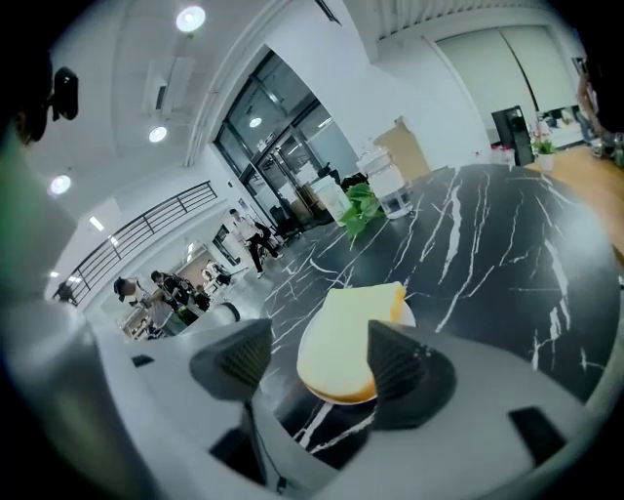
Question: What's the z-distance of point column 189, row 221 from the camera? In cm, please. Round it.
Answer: 370

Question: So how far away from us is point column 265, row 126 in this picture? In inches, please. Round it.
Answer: 118

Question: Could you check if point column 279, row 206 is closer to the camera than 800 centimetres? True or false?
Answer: True

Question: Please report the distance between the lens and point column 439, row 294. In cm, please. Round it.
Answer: 14

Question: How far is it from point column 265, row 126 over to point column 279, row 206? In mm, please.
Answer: 2183

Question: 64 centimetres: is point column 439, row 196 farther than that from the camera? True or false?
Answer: False

